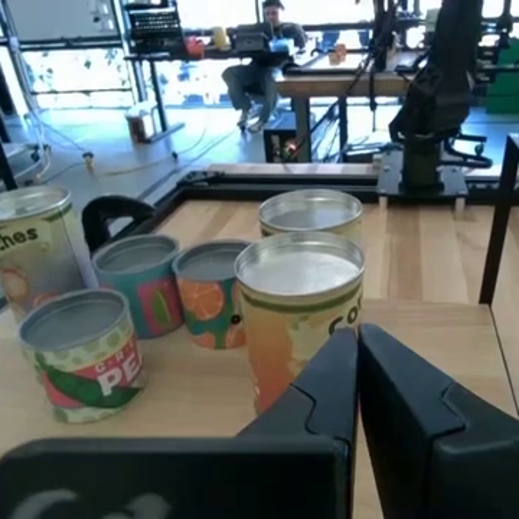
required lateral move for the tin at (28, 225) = left
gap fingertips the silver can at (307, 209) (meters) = 0.204
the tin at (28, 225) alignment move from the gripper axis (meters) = 0.207 left and 0.029 down
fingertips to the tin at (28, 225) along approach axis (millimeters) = 215
